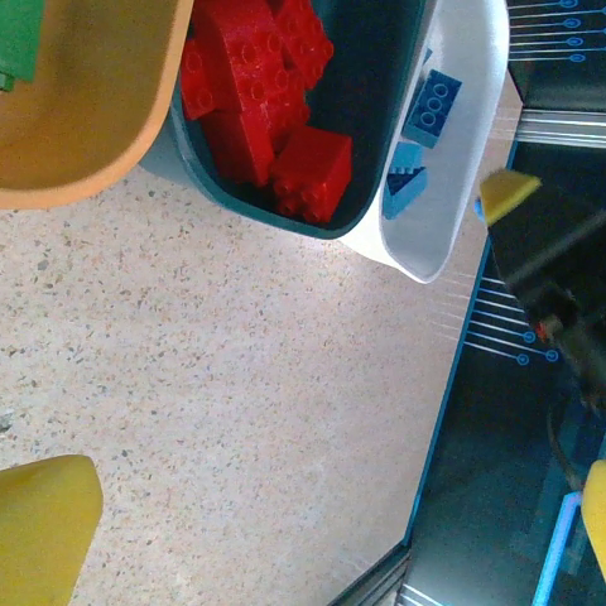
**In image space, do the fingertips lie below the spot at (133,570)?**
No.

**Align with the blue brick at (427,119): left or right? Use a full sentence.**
Horizontally, the blue brick at (427,119) is offset from the gripper to the right.

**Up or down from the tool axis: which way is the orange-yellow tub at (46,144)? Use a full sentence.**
To aim directly at the orange-yellow tub at (46,144), the end effector must shift, in its own frame, up.

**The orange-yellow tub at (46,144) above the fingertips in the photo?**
Yes.

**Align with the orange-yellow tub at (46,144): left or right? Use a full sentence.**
Horizontally, the orange-yellow tub at (46,144) is offset from the gripper to the left.

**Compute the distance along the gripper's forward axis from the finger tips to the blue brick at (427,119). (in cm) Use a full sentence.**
Along the tool axis, the blue brick at (427,119) sits beyond the tool tip by 40 cm.

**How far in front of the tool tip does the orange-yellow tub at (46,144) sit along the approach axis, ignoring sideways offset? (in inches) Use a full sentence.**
The forward offset of the orange-yellow tub at (46,144) from the gripper's fingertips along the gripper's axis is 4 in.

